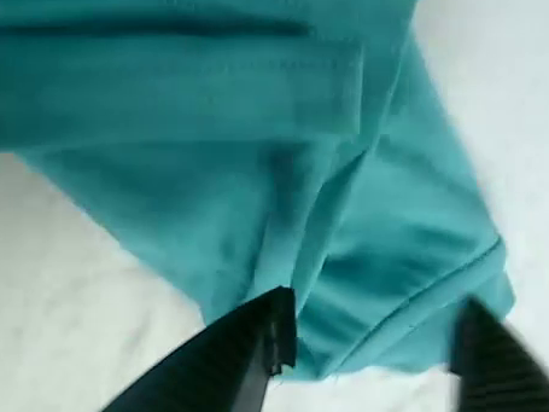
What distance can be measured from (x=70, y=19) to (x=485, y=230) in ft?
0.464

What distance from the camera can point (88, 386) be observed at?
18.7 centimetres

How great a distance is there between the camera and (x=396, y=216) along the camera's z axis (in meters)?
0.171

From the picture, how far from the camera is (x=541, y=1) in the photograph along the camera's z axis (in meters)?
0.169

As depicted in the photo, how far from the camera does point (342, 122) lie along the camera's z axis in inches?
6.15

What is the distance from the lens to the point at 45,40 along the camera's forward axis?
15.3cm

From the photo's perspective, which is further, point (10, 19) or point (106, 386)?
point (106, 386)

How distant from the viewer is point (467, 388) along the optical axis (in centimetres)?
9.3

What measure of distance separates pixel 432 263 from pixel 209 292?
0.073m

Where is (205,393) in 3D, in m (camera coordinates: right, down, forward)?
(-0.012, 0.033, 0.097)

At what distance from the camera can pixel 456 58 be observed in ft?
0.560

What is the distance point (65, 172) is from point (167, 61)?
0.147 ft

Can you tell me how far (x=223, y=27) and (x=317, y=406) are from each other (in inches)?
5.20

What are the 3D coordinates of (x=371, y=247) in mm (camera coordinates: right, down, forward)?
(31, 13, 175)

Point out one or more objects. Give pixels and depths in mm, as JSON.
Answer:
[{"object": "teal shirt", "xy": [229, 122], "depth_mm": 156}]

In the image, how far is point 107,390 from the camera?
0.188m
